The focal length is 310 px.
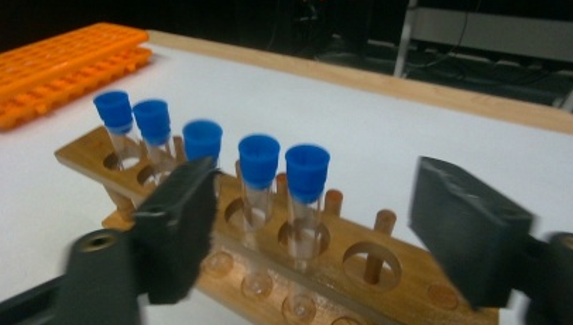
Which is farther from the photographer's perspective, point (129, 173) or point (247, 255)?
point (129, 173)

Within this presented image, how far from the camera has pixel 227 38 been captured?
1.606 meters

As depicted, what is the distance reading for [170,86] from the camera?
430mm

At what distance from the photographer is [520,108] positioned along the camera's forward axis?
0.394 meters

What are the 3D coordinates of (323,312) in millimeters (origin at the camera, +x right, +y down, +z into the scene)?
(21, 87, 177)

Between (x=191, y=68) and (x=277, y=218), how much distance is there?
400 mm

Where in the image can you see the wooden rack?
(378, 288)

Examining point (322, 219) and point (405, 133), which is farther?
point (405, 133)

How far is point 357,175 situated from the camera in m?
0.283

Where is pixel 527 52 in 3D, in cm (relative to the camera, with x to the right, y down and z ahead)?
(108.0, -49.1, 137.5)

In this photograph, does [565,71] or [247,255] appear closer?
[247,255]

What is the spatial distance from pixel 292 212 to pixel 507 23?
168.6 centimetres

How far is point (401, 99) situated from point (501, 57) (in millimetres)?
1852

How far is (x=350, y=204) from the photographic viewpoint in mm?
259

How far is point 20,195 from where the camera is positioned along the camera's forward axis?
27.9cm

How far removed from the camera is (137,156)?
0.175 meters

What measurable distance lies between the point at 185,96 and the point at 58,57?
0.596ft

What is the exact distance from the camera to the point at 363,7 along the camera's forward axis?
1.565m
